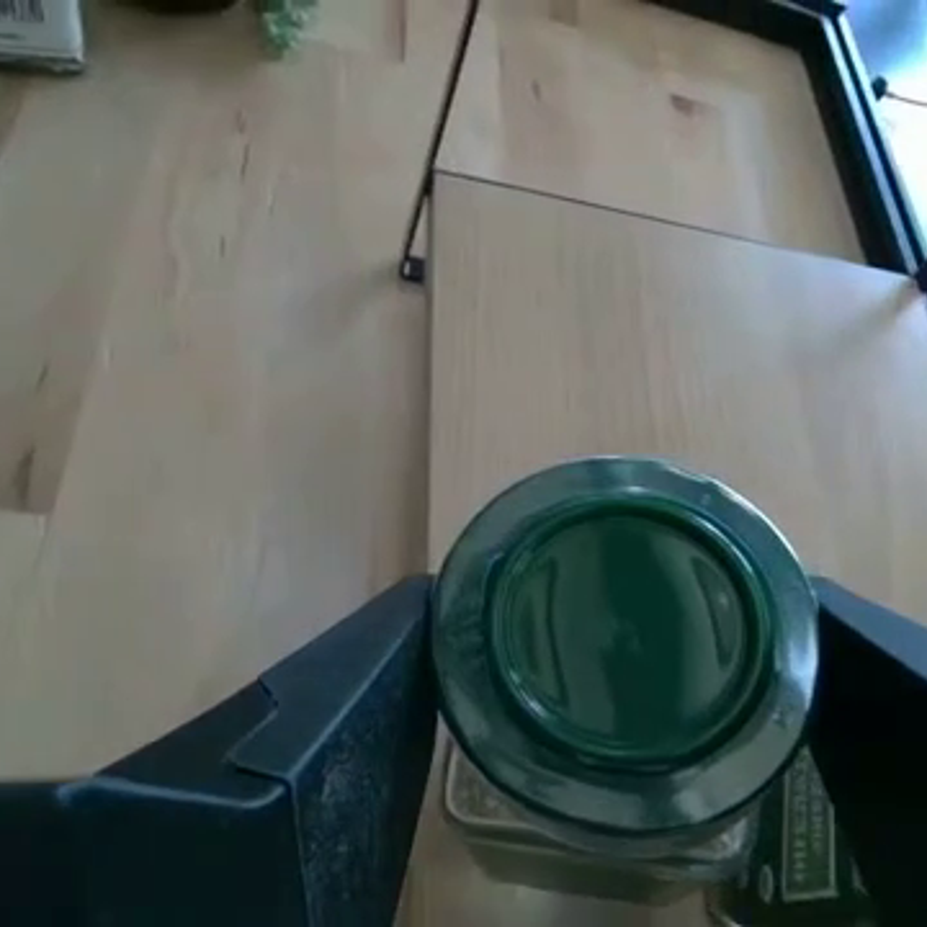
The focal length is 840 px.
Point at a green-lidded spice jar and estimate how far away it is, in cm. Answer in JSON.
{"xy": [624, 601], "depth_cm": 8.9}
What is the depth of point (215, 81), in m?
0.323
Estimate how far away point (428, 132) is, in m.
0.348
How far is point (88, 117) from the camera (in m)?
0.295
